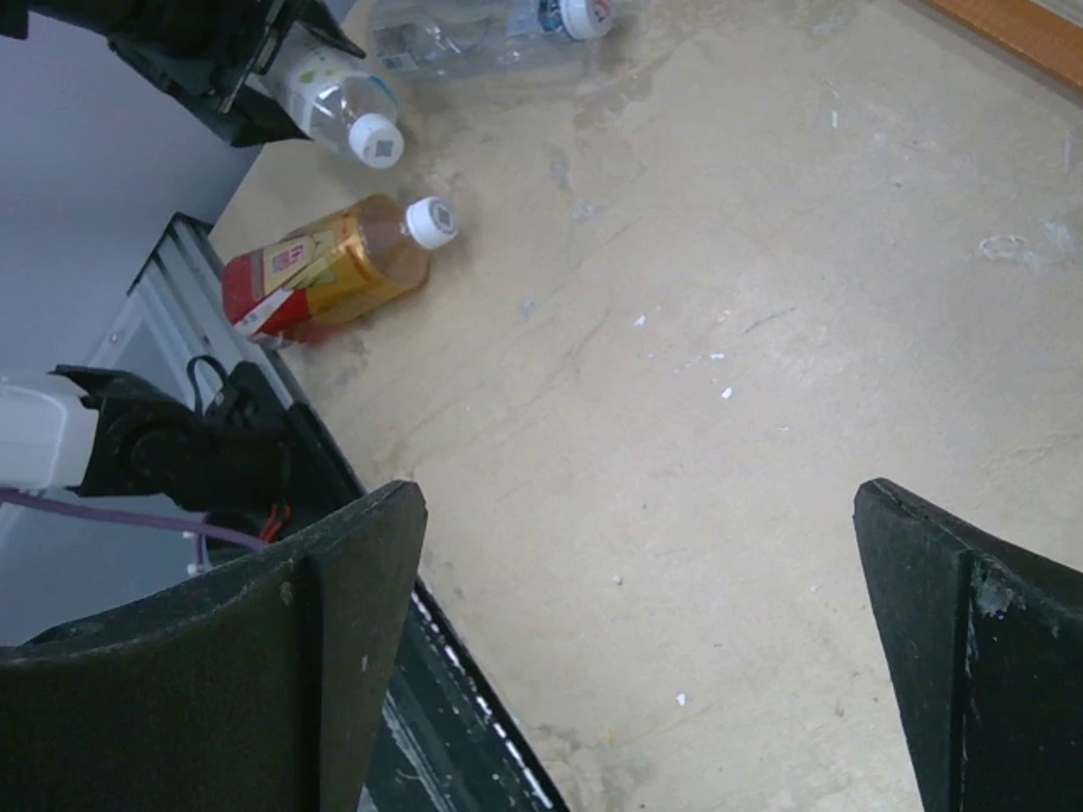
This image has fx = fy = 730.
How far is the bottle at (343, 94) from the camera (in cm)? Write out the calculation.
Actual size: about 5.8 cm
Edges: (317, 140), (362, 64)
Apparent size = sqrt((362 - 317)^2 + (140 - 64)^2) = 88 px
Distance = focal length * actual size / apparent size = 730 * 5.8 / 88 = 48.1 cm
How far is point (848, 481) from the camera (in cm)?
36.1
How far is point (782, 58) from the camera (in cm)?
40.8
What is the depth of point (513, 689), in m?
0.437
